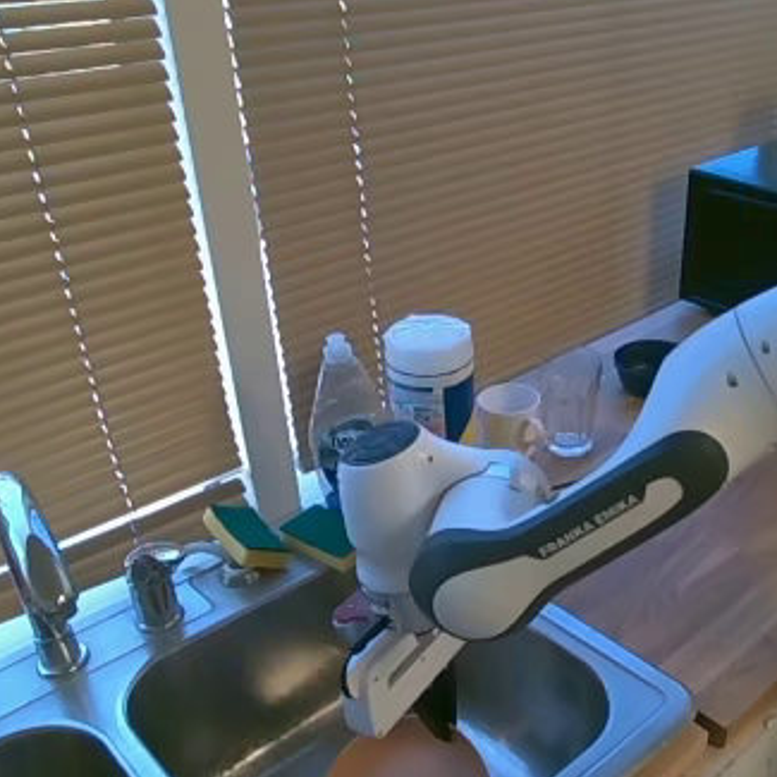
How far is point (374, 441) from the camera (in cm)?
80.2
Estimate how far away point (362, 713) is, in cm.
83.4
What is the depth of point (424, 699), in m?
0.92
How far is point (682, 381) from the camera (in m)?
0.70
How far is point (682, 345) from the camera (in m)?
0.72
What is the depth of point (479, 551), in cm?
70.4
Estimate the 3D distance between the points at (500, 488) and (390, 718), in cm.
24.4
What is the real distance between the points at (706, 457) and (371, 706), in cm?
37.0
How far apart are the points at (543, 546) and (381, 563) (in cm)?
17.9
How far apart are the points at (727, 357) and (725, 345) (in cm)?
1.0
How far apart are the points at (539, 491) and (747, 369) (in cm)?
20.9
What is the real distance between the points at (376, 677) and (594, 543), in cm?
25.2
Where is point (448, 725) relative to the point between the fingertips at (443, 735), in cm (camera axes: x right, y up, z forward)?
0.6, 1.4, -1.5
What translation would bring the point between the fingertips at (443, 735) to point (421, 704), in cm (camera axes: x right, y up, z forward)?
-1.8, 4.3, -4.2
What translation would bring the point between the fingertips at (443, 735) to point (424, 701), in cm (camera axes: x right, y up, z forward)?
-1.5, 4.8, -4.9
